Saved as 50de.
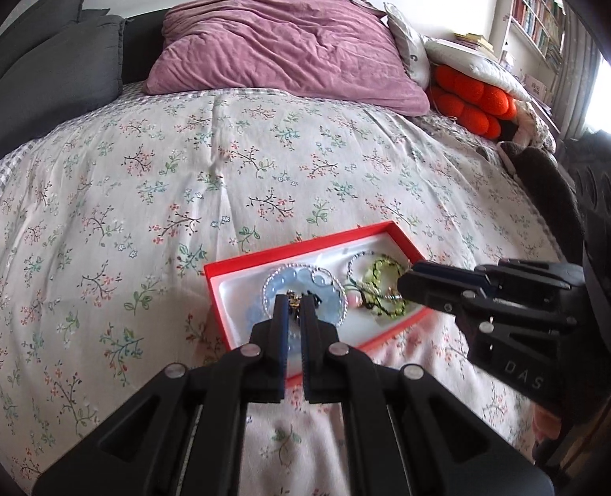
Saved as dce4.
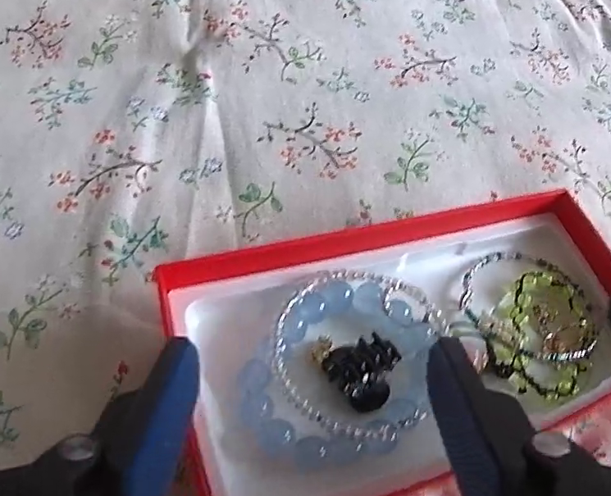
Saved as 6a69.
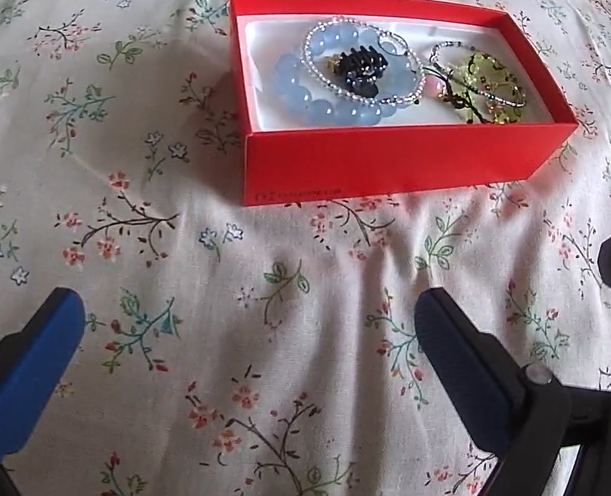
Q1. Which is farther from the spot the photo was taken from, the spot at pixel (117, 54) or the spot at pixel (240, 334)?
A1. The spot at pixel (117, 54).

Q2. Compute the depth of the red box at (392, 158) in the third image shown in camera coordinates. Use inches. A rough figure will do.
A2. Approximately 7 inches.

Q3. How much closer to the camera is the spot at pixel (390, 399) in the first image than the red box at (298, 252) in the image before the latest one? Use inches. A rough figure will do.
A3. 4 inches.

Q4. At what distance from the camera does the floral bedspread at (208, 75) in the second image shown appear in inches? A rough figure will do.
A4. Approximately 11 inches.

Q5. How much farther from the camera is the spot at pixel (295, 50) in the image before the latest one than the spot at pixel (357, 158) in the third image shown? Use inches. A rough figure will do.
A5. 6 inches.

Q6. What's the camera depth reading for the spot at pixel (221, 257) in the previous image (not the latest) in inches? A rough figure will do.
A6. Approximately 7 inches.

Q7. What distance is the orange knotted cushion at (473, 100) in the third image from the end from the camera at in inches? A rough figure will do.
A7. Approximately 23 inches.

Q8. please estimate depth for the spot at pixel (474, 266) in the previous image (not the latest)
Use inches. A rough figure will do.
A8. Approximately 8 inches.

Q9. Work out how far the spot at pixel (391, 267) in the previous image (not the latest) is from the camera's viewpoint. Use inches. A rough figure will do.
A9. Approximately 8 inches.

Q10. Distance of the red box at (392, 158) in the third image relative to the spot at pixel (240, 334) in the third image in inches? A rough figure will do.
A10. Approximately 4 inches.

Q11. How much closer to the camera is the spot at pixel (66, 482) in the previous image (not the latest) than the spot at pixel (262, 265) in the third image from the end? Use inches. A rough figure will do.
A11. 5 inches.

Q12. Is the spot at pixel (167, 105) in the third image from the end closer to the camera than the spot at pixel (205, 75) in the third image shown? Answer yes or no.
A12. No.

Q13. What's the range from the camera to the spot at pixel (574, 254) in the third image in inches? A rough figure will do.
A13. Approximately 8 inches.

